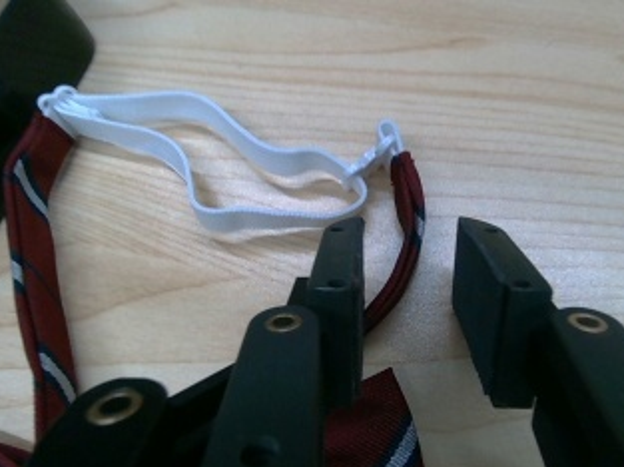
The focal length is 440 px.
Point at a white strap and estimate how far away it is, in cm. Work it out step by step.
Pixel: (100, 116)
Opposite edges: (205, 227), (222, 110)
Size in pixels = sqrt((222 - 205)^2 + (227 - 110)^2) = 118 px
Actual size: about 3.7 cm
Distance from the camera = focal length * actual size / size in pixels = 440 * 3.7 / 118 = 13.8 cm
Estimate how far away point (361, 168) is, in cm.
12.3
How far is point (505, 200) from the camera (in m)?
0.12
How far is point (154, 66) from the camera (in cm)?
15.1
